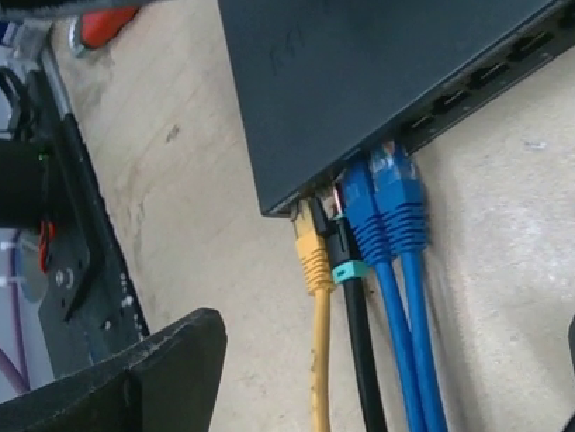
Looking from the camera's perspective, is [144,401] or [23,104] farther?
[23,104]

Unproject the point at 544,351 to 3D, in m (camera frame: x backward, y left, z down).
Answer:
(-0.160, -0.072, 0.038)

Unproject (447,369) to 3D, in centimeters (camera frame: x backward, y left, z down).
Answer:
(-18.7, -5.1, 4.9)

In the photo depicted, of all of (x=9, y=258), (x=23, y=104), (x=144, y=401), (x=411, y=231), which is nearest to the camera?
(x=144, y=401)

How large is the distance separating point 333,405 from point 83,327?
242mm

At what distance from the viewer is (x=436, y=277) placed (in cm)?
19.4

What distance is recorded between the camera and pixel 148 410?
10.7 centimetres

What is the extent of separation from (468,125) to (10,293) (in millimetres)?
458

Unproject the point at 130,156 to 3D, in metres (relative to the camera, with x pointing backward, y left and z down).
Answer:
(-0.395, 0.092, -0.035)

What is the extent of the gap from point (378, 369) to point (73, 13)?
145 mm

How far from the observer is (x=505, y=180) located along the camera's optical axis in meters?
0.175

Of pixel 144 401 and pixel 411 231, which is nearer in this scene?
pixel 144 401

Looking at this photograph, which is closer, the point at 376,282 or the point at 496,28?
the point at 496,28

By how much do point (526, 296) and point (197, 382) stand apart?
0.094 metres

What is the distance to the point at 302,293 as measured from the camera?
0.251 meters

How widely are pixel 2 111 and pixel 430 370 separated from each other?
0.560m

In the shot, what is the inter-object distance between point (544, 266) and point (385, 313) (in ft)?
0.213

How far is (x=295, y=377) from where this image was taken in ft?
0.828

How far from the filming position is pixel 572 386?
152 millimetres

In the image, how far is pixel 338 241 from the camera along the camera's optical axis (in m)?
0.208

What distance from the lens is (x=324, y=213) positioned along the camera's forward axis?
0.684ft

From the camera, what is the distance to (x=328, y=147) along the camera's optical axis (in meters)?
0.202

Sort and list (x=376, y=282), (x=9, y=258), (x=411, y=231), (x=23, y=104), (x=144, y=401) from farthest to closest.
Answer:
1. (x=9, y=258)
2. (x=23, y=104)
3. (x=376, y=282)
4. (x=411, y=231)
5. (x=144, y=401)
